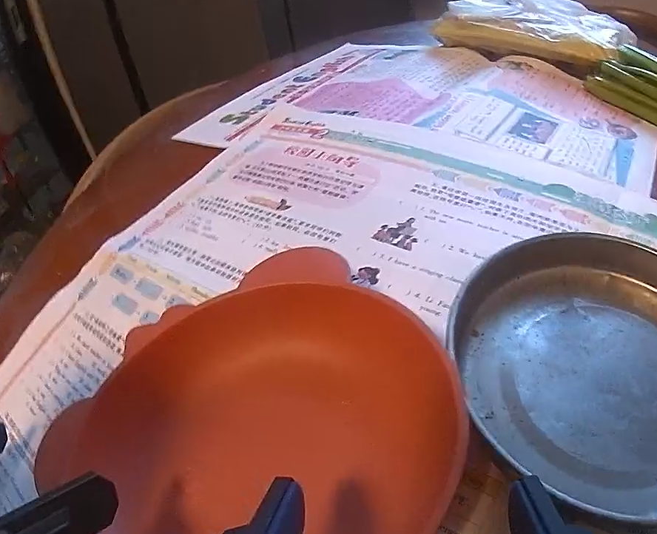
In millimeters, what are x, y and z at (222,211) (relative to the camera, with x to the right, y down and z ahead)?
(-68, -37, 286)

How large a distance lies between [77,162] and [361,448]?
5.887 ft

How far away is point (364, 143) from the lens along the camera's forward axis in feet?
1.023

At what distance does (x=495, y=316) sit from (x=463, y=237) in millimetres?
58

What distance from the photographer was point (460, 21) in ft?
1.397

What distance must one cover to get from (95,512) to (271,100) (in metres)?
0.388

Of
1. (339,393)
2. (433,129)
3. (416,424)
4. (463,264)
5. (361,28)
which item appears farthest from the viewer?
(361,28)

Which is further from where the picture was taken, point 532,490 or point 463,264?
point 463,264

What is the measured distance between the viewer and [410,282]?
0.693 feet

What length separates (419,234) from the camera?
23.5cm

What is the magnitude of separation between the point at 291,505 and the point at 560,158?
0.915 ft

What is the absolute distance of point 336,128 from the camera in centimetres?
33.7

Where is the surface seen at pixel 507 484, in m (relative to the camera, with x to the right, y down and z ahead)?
(0.060, 0.073, 0.132)

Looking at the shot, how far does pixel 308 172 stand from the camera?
297mm

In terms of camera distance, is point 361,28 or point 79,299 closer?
point 79,299

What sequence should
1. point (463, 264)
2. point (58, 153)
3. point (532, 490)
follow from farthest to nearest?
point (58, 153) → point (463, 264) → point (532, 490)

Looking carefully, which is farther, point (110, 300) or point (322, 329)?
point (110, 300)

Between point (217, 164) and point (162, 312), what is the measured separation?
0.478 ft

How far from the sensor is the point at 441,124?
32.1 cm

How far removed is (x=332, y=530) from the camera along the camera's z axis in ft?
0.428

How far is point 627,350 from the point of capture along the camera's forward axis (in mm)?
160

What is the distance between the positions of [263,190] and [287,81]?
0.736ft

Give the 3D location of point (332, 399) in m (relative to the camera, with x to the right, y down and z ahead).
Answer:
(0.001, 0.048, 0.162)
